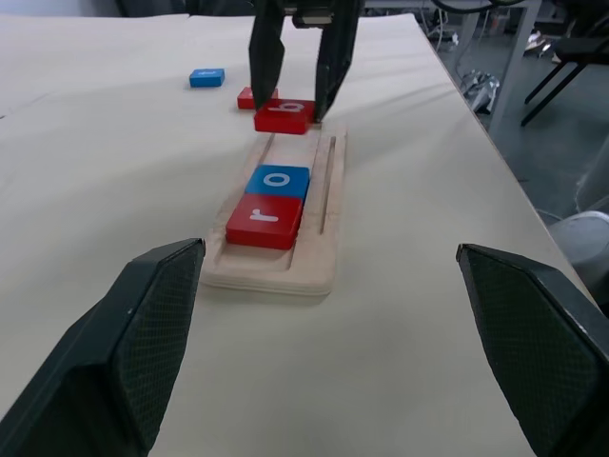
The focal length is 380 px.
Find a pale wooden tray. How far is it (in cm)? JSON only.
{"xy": [301, 270], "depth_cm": 14.3}
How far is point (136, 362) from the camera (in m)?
0.062
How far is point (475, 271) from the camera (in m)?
0.094
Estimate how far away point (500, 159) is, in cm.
24.2
